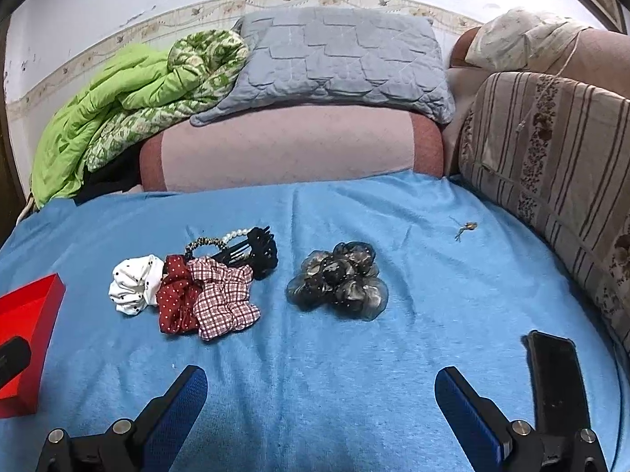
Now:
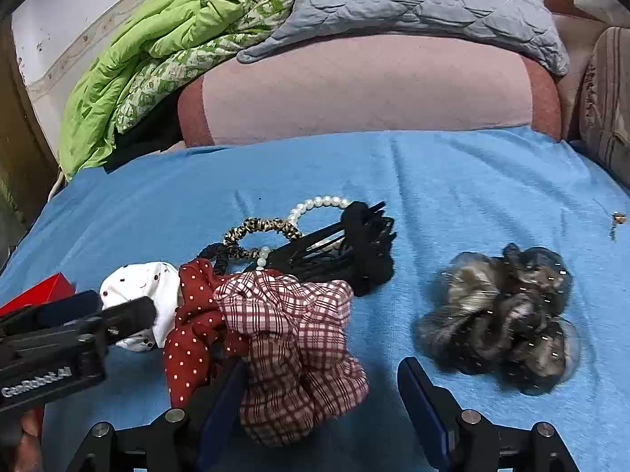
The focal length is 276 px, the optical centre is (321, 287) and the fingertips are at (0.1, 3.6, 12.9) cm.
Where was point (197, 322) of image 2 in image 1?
[175, 283]
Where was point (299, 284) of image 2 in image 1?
[225, 265]
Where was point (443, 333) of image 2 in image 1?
[298, 288]
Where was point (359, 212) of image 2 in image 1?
[256, 232]
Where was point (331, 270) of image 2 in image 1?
[242, 262]
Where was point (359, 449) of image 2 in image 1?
[256, 346]
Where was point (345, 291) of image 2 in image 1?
[248, 269]
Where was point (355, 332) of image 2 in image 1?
[255, 294]
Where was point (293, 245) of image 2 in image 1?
[223, 253]
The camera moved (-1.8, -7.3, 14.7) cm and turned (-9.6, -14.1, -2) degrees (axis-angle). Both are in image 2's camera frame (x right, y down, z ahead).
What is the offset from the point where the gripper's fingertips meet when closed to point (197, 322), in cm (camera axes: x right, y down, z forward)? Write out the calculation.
In image 1: (175, 283)
Lens distortion: significant, but it mostly cancels in the depth
Corrected for the turn = (175, 283) rotated by (9.6, 14.1, 2) degrees = (253, 235)
Parallax in y = 235 − 322 = -87 px
Pixels from centre = 235 − 287 = -52 px
Depth = (focal length × move down − pixels from centre × move ahead) / parallax = (276 × (-7.3) − (-52) × 14.7) / (-87) = (-2014.8 − (-764.4)) / (-87) = -1250.4 / (-87) = 14.4 cm
Right of the camera ≈ -7.0 cm
Down from the camera ≈ 2.0 cm
Offset = (right, down, depth) − fingertips = (-7.0, 2.0, 14.4) − (0.1, 3.6, 12.9) = (-7.1, -1.6, 1.5) cm
Between the fingers? no
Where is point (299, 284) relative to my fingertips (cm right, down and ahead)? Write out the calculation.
In image 1: (225, 265)
Lens distortion: small
Corrected for the turn = (225, 265) rotated by (9.6, 14.1, 2) degrees = (297, 217)
Parallax in y = 217 − 284 = -67 px
Pixels from centre = 217 − 287 = -70 px
Depth = (focal length × move down − pixels from centre × move ahead) / parallax = (276 × (-7.3) − (-70) × 14.7) / (-67) = (-2014.8 − (-1029)) / (-67) = -985.8 / (-67) = 14.7 cm
Right of the camera = (x − centre x) × depth / focal length = (299 − 321) × 14.7 / 276 = -1.2 cm
Down from the camera = (y − centre y) × depth / focal length = (284 − 287) × 14.7 / 276 = -0.2 cm
Offset = (right, down, depth) − fingertips = (-1.2, -0.2, 14.7) − (0.1, 3.6, 12.9) = (-1.3, -3.8, 1.8) cm
Between the fingers? no
